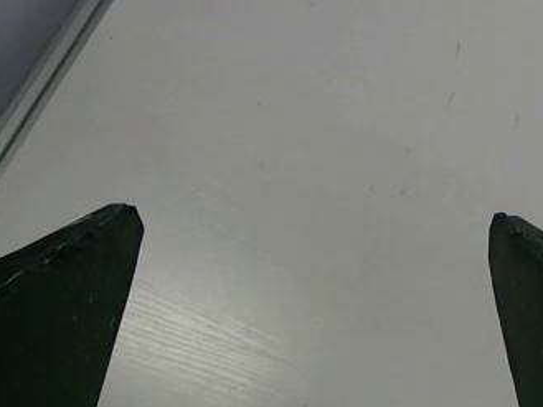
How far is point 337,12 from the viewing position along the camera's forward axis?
57.8cm

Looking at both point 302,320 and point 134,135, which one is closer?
point 302,320

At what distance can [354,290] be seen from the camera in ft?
1.63

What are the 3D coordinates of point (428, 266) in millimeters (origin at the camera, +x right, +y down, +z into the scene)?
(125, 49, 509)

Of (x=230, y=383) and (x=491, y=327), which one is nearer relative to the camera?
(x=230, y=383)

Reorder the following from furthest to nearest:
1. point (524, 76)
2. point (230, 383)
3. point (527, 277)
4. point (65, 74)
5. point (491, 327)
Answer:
point (524, 76) > point (65, 74) > point (491, 327) > point (230, 383) > point (527, 277)

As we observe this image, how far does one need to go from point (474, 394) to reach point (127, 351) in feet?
0.83

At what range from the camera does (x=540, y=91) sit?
575mm

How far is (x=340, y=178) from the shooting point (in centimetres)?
52.6

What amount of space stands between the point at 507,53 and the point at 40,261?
0.56 metres

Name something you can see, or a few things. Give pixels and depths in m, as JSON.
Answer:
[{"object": "metal rail", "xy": [56, 63], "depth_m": 0.542}]

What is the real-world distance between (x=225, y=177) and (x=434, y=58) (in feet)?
0.73

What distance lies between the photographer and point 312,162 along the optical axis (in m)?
0.53

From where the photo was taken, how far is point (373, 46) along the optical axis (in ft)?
1.87

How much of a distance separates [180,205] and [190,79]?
0.11 m

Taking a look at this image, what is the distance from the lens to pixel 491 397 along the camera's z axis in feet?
1.58

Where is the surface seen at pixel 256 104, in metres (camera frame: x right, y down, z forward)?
(-0.012, -0.083, 0.540)

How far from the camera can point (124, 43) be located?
0.55m
